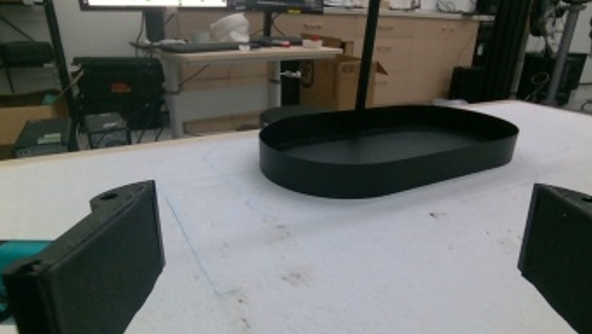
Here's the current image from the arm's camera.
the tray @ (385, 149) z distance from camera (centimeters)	42
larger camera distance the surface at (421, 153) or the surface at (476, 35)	surface at (476, 35)
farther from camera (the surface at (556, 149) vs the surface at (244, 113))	surface at (244, 113)
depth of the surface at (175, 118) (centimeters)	181
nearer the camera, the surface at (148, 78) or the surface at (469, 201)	surface at (469, 201)
